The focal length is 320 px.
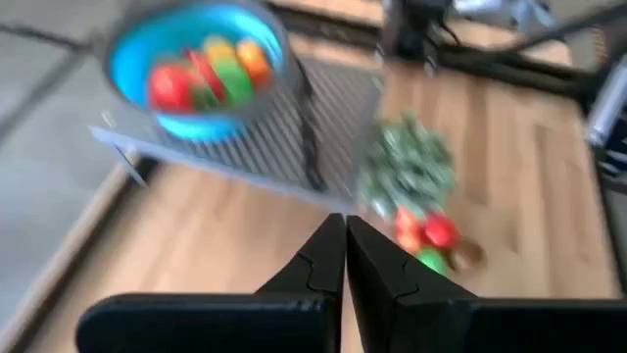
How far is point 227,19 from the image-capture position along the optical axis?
395 mm

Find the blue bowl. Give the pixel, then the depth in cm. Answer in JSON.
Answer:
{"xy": [167, 37], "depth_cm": 38.8}

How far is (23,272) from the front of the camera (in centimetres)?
121.0

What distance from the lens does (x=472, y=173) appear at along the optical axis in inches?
21.24

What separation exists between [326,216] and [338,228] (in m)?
0.393

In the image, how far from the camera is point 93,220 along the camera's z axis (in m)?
0.444

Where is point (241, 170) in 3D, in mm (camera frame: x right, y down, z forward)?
(-83, -10, 359)

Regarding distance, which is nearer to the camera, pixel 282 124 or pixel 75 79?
pixel 282 124

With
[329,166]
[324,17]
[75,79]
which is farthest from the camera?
[75,79]

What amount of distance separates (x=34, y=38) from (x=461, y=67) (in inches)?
93.44

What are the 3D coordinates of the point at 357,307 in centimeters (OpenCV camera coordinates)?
(1.2, 3.6, 8.9)

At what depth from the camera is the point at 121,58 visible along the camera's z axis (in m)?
0.347

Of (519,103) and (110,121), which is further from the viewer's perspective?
(519,103)

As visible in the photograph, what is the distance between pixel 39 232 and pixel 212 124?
1448 mm

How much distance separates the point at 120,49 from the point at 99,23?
2.142m

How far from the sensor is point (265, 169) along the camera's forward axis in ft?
1.185

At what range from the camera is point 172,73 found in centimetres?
31.6

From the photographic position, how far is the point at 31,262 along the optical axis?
1.230m
